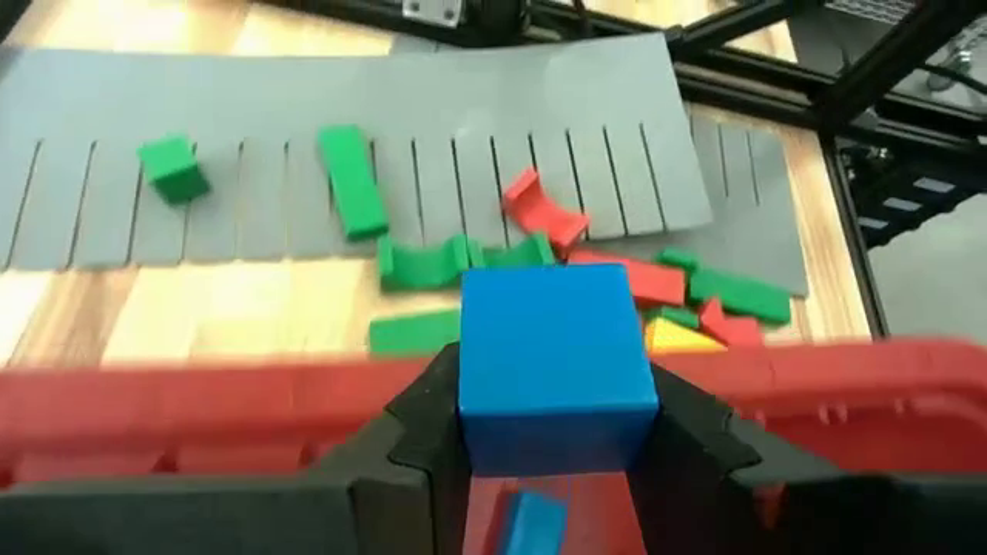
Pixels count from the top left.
Quick one: is the green block at <341, 139> under 0.01 m wide?
A. Yes B. No
-> B. No
From where this photo was taken, how far away is the green block at <341, 139>?
A. 0.377 m B. 0.100 m C. 0.195 m
-> A. 0.377 m
